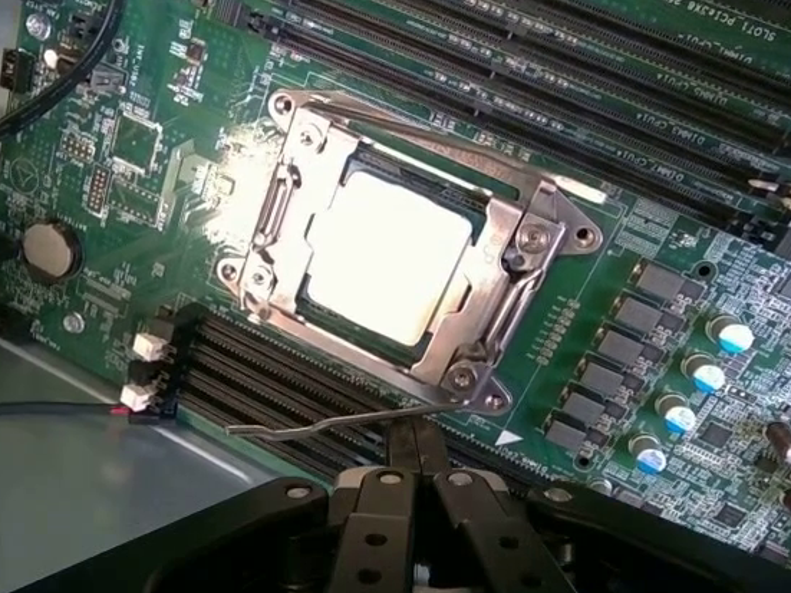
Side to side, the width of the cpu near x=388, y=254 is about 43 millimeters.
